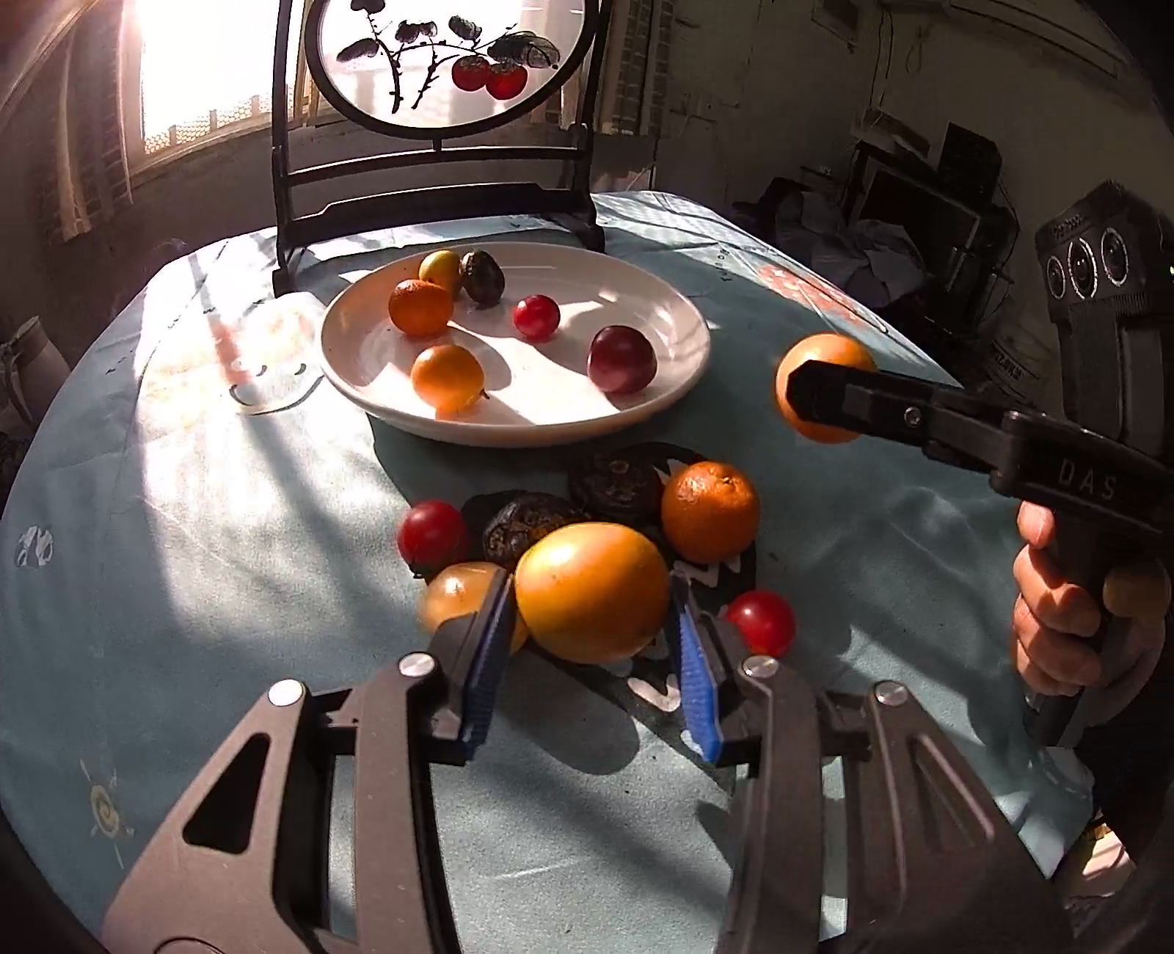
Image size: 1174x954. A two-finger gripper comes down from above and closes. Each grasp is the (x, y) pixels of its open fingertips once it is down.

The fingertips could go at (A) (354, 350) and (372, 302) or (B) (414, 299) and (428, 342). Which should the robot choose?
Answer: B

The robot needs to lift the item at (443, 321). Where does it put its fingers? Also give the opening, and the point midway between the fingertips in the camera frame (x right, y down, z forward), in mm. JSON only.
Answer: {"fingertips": [[368, 324], [475, 318]], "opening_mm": 74, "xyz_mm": [-111, -96, 275]}

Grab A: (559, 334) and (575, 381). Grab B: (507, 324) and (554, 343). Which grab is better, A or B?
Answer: B

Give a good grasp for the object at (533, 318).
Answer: [[497, 331], [573, 329]]

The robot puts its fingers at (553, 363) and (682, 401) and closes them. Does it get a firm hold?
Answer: No

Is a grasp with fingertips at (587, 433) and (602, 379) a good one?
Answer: No

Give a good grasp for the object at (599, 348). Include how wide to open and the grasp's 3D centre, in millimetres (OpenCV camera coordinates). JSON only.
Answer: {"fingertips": [[561, 374], [671, 377]], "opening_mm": 66, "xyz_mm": [18, -52, 256]}

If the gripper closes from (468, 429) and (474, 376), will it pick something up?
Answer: Yes

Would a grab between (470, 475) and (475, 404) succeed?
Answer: No

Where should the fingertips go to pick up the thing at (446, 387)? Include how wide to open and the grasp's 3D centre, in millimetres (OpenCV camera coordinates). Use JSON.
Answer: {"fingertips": [[405, 382], [500, 424]], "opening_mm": 66, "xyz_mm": [-73, -34, 230]}

